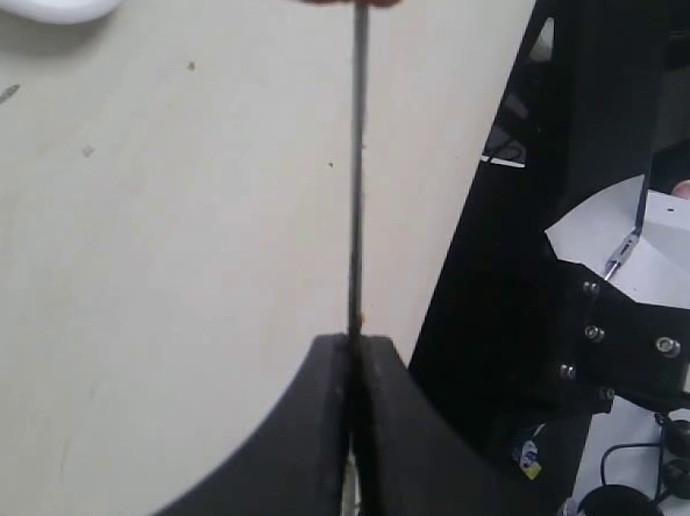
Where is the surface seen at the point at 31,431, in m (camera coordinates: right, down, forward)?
(-0.112, 0.062, 0.212)

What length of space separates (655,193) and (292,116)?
49.3cm

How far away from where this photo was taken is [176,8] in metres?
0.229

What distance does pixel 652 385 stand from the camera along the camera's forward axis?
0.305 m

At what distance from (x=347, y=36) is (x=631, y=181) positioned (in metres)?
0.350

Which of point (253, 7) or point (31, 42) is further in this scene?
point (253, 7)

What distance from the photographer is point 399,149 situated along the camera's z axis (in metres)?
0.296

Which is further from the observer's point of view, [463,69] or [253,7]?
[463,69]

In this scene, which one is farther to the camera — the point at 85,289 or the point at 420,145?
the point at 420,145

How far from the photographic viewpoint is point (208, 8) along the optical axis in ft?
0.777

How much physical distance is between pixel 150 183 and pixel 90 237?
0.031 m

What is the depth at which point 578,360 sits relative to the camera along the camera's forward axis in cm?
33.2

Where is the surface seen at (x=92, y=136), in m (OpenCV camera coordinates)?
(-0.095, -0.046, 0.216)

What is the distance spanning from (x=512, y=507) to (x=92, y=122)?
204mm

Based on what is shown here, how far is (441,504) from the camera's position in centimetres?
6.4

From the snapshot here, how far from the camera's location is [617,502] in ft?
1.589

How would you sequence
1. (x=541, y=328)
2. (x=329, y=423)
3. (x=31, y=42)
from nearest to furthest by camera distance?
(x=329, y=423) < (x=31, y=42) < (x=541, y=328)

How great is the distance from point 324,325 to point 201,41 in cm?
13.9

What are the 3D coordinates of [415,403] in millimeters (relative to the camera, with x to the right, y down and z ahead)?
(11, 22, 89)

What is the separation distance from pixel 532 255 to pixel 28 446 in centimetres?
37.6

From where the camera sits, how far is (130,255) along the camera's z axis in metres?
0.227

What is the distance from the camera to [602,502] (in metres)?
0.486

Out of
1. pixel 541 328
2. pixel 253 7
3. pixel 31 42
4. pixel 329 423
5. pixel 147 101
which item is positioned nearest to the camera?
pixel 329 423
